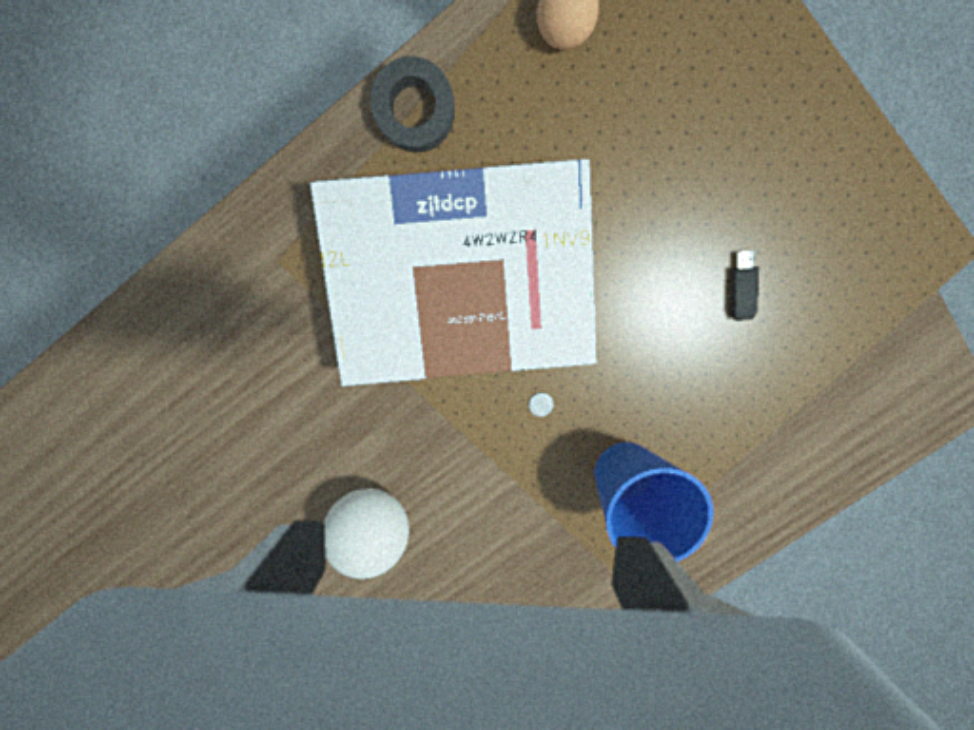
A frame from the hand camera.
**Looking at the gripper, is the cup off to its left or its right?**
Right.

**sideways + vertical offset from gripper axis to the roll of tape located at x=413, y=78
Roughly is fine.**
5 cm left, then 19 cm up.

**In gripper-forward terms, how far away is the ball located at x=366, y=533 from the tips? Roughly is fine.**
22 cm.

**Range to point x=729, y=270? Roughly is fine.**
37 cm.

**Is the gripper to the left of the coin in the image?**
Yes.

**pointing at the box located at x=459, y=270: required horizontal and vertical move
Roughly is fine.**
1 cm left, then 6 cm up.

